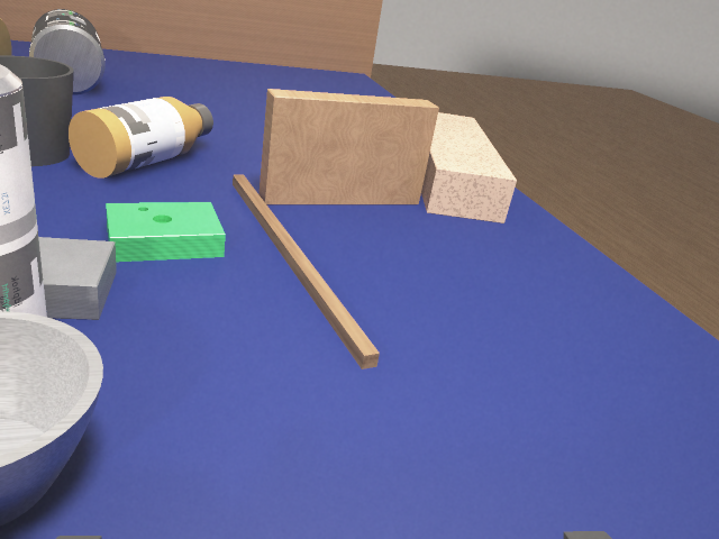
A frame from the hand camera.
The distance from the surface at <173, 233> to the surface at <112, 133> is 130 mm.
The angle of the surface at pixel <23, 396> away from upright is 26 degrees.
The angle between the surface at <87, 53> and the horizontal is 90 degrees.
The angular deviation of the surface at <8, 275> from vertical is 0 degrees.
